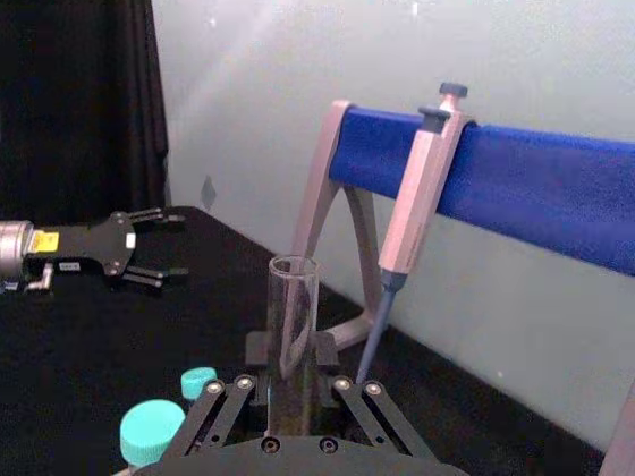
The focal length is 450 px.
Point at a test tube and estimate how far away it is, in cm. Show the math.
Position in the image: (301, 282)
Edges: (268, 345), (313, 345)
Size in pixels = 313 - 268 = 45 px
True size: about 1.4 cm
Depth = focal length * true size / size in pixels = 450 * 1.4 / 45 = 14.0 cm
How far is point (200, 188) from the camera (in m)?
0.951
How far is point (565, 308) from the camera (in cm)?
37.9
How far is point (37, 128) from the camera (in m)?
0.937
